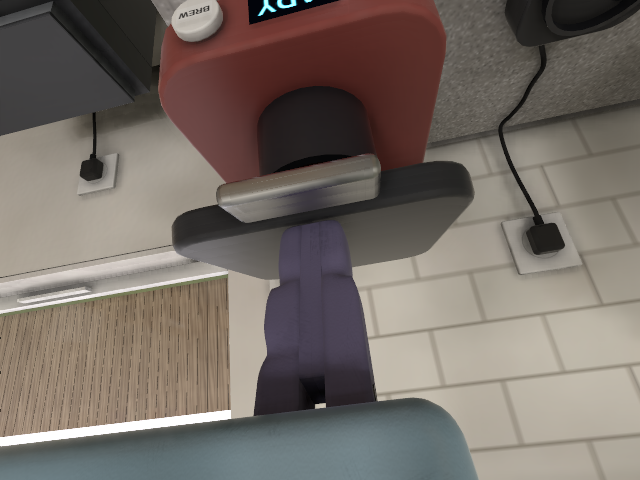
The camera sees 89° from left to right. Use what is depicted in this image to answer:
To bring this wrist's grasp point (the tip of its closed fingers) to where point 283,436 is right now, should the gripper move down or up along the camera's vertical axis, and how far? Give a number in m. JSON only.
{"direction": "down", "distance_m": 0.031}

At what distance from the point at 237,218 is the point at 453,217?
0.09 metres

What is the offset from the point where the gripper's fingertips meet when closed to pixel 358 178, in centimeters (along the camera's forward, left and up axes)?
(-2.7, -1.4, 1.7)

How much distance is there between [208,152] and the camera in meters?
0.19

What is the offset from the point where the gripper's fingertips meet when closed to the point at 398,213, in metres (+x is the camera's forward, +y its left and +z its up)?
(0.001, -0.032, 0.010)

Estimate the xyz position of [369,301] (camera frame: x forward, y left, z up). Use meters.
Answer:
(0.495, -0.075, -0.093)

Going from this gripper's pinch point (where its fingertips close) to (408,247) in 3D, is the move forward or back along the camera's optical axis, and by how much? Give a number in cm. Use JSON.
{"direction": "forward", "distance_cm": 7.3}

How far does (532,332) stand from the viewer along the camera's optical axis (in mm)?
442

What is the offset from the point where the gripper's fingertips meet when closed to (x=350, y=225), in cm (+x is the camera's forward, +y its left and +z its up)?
(0.7, -1.5, 0.6)

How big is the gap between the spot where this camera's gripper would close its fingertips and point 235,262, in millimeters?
59

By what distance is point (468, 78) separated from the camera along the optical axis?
433 millimetres

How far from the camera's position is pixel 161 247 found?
1.968ft

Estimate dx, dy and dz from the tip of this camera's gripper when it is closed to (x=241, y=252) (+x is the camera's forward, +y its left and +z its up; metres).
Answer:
(0.024, 0.032, -0.005)

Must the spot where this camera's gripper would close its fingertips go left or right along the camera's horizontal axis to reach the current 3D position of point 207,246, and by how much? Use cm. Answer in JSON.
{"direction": "left", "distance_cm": 4.0}

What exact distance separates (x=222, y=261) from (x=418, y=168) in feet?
0.32

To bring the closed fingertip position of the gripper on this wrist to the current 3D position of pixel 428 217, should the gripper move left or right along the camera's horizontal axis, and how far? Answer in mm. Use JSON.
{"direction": "right", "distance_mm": 46}

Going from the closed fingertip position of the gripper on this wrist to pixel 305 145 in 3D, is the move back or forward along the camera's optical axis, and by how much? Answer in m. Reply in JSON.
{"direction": "forward", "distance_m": 0.027}

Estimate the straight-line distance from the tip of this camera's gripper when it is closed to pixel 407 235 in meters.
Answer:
0.06

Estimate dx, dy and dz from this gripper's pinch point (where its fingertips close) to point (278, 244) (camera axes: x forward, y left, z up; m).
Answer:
(0.020, 0.015, -0.002)

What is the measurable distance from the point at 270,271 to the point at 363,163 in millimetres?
126
